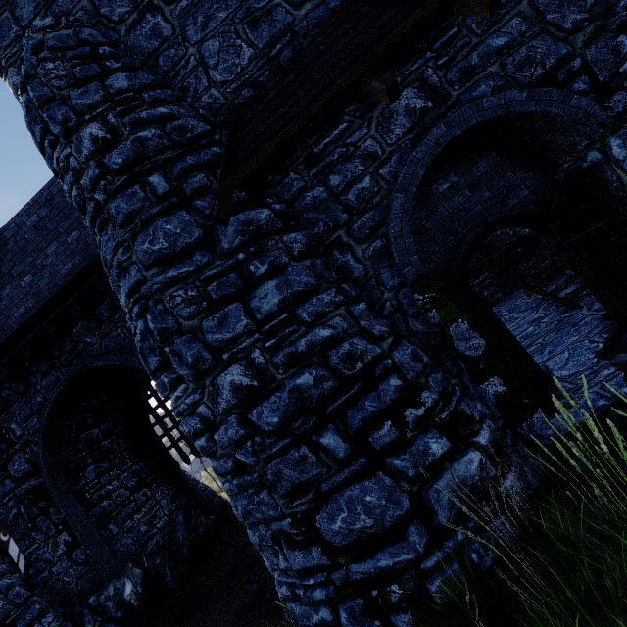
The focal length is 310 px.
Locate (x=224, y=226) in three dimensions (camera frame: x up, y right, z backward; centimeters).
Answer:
(105, -108, -380)

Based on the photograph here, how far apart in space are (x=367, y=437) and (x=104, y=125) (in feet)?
18.6

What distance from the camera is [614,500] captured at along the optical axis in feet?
10.3

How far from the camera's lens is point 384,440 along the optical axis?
11.9 feet

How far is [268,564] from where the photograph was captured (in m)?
4.40

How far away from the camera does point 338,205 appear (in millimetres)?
4684

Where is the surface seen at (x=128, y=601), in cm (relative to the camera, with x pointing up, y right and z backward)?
(-790, -508, -862)

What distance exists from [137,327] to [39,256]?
699 centimetres

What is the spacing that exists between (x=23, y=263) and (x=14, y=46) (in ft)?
17.7

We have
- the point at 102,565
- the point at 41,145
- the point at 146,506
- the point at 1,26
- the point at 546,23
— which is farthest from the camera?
the point at 146,506

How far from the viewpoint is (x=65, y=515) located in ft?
29.1

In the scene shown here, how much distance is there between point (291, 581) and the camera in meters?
3.96

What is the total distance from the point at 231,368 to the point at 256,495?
5.44 feet

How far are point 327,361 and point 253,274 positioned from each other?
57.7 inches

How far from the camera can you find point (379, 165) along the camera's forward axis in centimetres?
459

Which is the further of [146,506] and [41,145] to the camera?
[146,506]

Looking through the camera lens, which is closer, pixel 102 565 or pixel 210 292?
pixel 210 292

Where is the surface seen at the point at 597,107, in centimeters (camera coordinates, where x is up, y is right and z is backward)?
(272, 374, -413)

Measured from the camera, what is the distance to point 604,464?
3.53 m

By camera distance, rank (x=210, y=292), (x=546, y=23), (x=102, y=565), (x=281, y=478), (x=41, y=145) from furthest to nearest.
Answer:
(x=102, y=565)
(x=41, y=145)
(x=546, y=23)
(x=210, y=292)
(x=281, y=478)

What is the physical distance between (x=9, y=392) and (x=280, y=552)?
33.5 ft

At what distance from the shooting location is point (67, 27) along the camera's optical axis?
5.16 metres

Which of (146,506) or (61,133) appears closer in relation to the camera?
(61,133)
